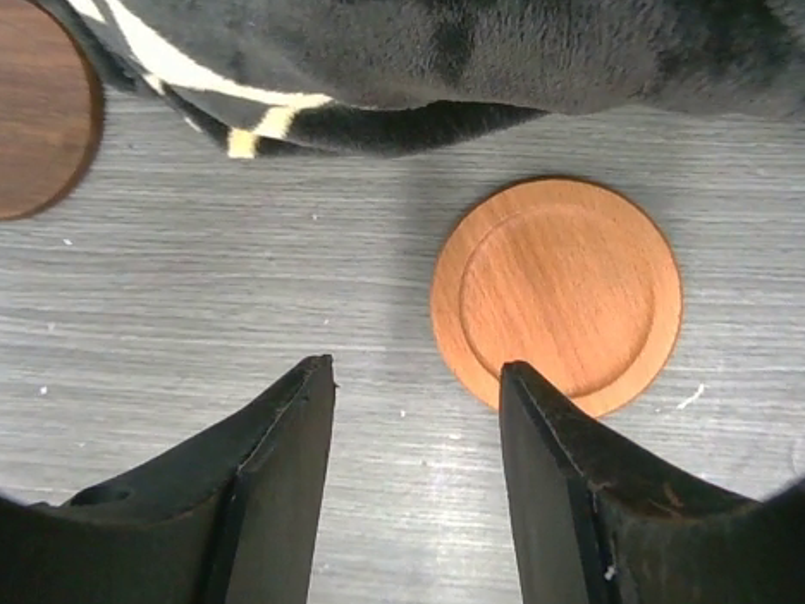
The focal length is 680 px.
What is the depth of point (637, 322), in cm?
24.1
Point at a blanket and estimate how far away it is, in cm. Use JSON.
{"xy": [393, 14], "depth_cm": 13.9}
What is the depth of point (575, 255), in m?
0.242
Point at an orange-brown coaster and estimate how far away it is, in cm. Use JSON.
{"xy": [558, 277], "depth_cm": 24.4}
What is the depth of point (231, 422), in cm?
10.4
